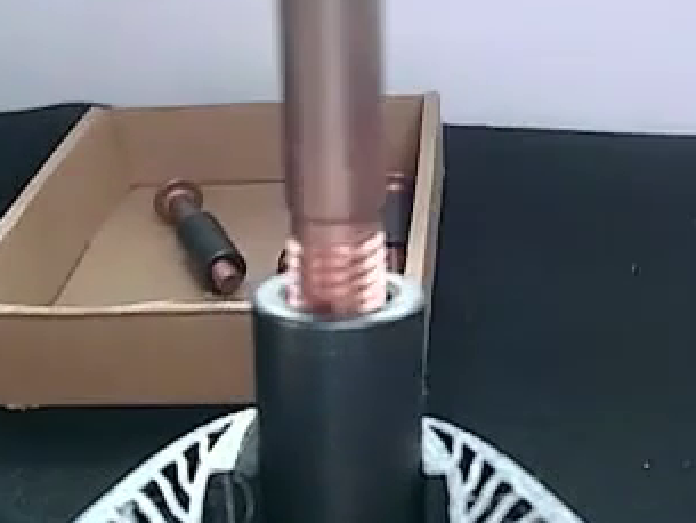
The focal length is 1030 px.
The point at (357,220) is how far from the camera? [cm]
~11.4 cm
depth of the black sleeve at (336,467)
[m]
~0.118 m
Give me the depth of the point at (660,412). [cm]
~33.2 cm
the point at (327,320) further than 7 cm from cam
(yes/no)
Yes
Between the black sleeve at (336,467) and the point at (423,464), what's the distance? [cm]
~1.4 cm
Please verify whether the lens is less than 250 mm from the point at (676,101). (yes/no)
No
